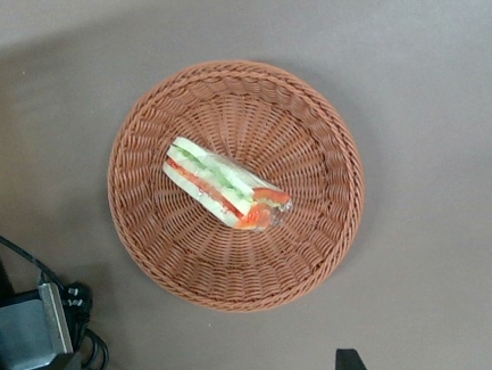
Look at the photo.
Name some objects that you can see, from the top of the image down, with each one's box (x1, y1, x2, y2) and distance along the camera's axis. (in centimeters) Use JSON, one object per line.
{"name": "brown wicker basket", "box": [108, 61, 364, 312], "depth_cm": 51.6}
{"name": "wrapped sandwich", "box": [162, 137, 292, 230], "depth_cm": 47.8}

